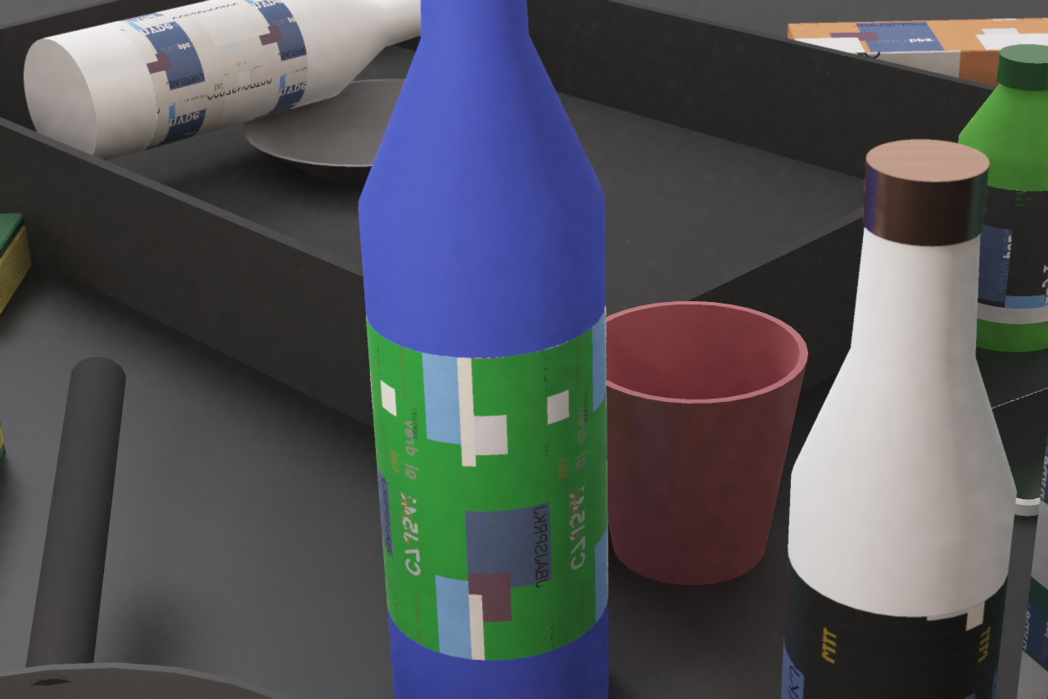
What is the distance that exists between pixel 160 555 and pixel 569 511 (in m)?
0.222

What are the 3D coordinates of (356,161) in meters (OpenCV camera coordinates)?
(-0.103, -0.116, 1.102)

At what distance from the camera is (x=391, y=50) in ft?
4.342

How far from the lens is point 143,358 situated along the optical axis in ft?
2.889

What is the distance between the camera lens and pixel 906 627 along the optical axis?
471 millimetres

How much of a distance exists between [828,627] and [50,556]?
284 mm

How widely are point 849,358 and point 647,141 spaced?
67.5 centimetres

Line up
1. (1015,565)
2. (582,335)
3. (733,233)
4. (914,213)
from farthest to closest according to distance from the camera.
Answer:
(733,233), (1015,565), (582,335), (914,213)

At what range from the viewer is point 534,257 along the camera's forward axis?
20.63 inches

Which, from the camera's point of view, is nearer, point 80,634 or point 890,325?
point 890,325

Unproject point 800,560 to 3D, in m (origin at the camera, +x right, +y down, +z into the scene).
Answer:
(0.075, 0.057, 0.486)

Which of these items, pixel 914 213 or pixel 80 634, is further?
pixel 80 634

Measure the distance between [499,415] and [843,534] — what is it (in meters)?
0.122

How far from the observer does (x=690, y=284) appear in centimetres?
93.4

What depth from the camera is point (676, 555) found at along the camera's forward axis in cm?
68.2

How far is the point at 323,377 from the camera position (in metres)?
0.826

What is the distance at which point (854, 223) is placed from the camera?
2.684 feet
